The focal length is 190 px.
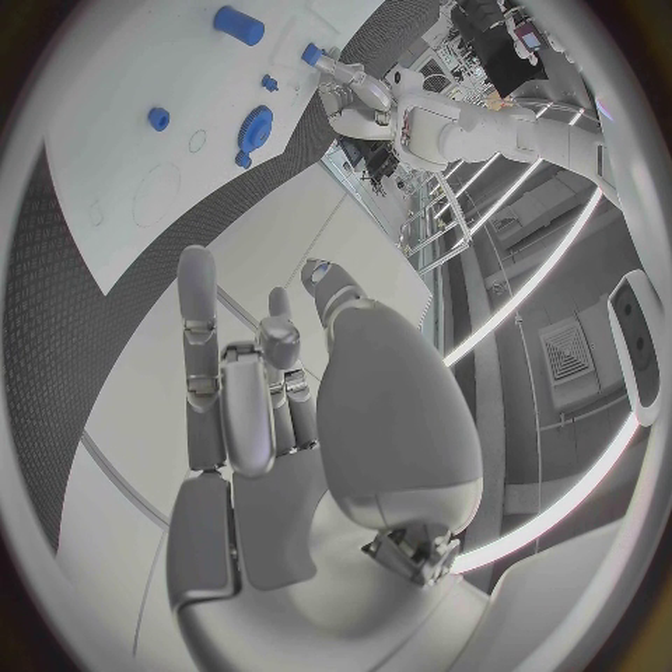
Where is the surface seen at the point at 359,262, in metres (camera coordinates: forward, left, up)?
(1.158, -0.185, 0.370)

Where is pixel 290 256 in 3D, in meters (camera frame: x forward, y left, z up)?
(1.085, 0.238, 0.377)

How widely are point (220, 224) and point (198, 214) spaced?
3.41 inches

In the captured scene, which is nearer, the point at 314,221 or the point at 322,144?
the point at 322,144

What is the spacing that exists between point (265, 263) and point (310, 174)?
0.54m

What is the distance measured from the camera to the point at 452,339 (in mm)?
2150

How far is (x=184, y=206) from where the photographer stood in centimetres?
18.3

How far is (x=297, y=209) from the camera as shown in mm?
1039

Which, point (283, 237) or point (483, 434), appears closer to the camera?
point (283, 237)

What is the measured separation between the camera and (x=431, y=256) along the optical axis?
2.56 meters

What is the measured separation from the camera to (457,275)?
2341mm

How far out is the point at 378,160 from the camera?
1.38 metres

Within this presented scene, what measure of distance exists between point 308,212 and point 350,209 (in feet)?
0.89

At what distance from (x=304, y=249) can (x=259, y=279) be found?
30.5 cm

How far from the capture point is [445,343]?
2102mm

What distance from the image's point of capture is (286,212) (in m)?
1.02

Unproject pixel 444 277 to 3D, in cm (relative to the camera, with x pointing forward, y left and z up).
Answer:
(237.9, -165.0, 66.1)

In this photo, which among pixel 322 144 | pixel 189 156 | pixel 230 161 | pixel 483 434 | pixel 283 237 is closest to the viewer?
pixel 189 156

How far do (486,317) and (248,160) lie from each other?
248.9cm

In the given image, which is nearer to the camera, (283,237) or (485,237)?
(283,237)

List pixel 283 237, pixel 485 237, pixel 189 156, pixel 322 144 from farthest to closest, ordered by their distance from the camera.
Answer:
1. pixel 485 237
2. pixel 283 237
3. pixel 322 144
4. pixel 189 156

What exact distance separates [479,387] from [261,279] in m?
2.22

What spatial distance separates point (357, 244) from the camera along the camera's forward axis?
1144mm
